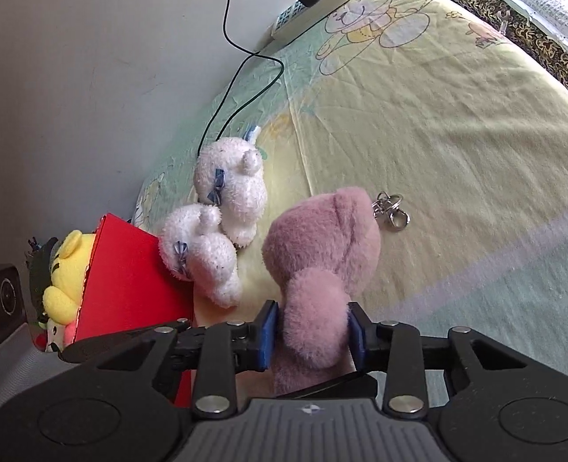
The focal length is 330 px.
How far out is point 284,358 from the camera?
11.9cm

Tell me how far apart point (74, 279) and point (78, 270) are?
10mm

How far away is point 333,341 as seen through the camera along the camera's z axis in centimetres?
11.1

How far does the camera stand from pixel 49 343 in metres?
0.386

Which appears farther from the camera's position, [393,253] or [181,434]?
[393,253]

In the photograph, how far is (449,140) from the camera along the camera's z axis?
0.201 m

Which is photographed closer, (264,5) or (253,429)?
(253,429)

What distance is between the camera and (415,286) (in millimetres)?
180

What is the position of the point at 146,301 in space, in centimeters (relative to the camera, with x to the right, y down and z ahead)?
(-14.4, 7.3, 31.8)

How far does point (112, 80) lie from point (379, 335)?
75.3 centimetres

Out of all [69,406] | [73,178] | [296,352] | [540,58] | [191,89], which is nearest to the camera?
[69,406]

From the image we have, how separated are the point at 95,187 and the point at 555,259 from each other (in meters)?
1.009

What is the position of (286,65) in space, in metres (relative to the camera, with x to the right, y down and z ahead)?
(0.000, -0.257, 0.469)

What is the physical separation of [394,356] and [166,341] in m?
0.061

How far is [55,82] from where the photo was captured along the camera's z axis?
1.888ft

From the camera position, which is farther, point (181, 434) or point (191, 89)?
point (191, 89)

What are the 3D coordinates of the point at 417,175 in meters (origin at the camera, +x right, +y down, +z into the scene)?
(0.091, -0.039, 0.212)

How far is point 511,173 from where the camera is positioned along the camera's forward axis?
0.159 m

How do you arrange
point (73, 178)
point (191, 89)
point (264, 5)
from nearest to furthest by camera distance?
point (264, 5) → point (191, 89) → point (73, 178)

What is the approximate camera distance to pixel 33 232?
3.180 ft

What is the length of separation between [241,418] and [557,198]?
181 mm

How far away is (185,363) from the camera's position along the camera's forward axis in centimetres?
8.8

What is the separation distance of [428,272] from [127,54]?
692mm
